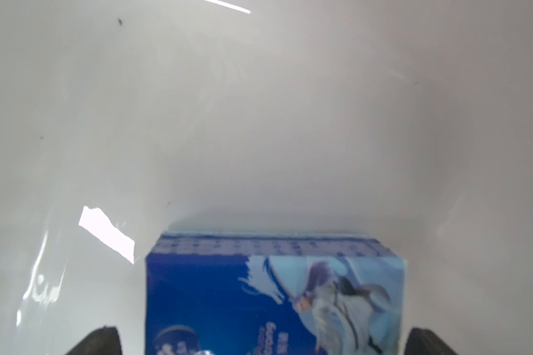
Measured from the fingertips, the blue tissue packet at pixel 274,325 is 0.8 centimeters away.
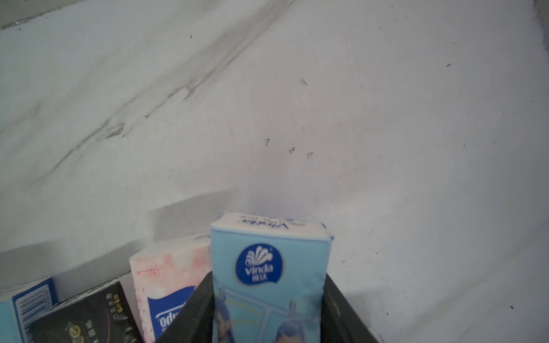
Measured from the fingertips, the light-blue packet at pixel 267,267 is 2.9 centimeters away.
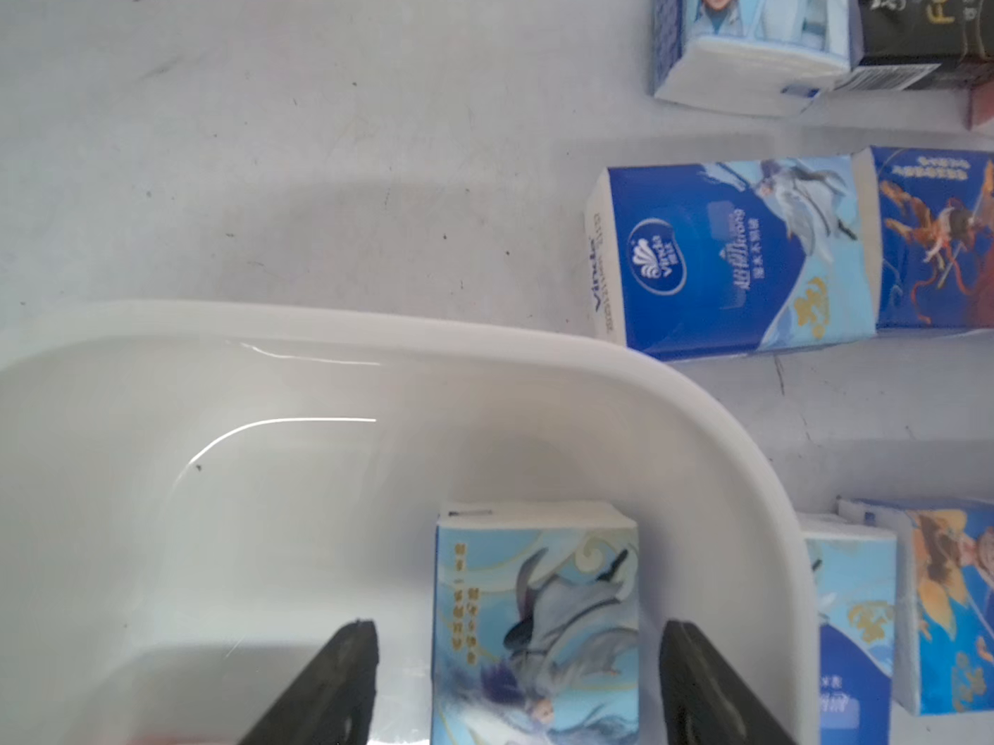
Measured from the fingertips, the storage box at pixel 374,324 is 6.6 centimeters away.
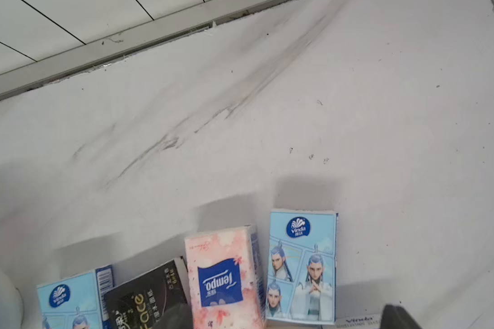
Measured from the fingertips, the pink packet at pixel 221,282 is 14.4 centimeters away.
